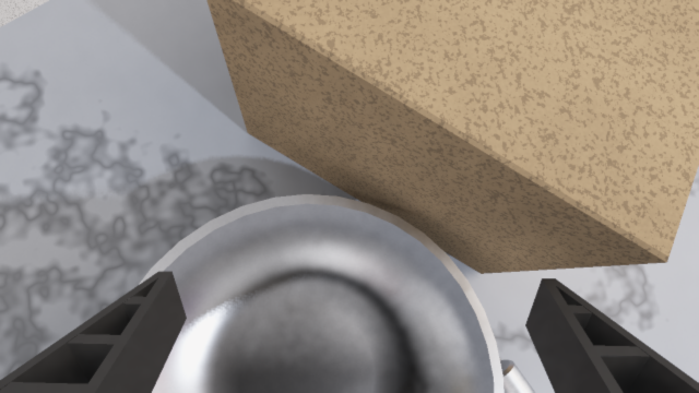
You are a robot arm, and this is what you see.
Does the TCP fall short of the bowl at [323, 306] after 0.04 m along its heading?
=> no
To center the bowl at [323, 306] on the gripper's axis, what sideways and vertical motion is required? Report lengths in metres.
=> 0.011 m to the left and 0.026 m down
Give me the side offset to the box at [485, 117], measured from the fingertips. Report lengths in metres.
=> 0.025 m to the right
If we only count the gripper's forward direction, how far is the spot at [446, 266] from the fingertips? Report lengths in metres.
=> 0.019 m
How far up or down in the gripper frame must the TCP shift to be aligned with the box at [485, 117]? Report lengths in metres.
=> 0.051 m up
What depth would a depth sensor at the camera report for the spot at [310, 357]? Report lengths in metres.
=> 0.130 m
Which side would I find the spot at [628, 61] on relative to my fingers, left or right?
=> right
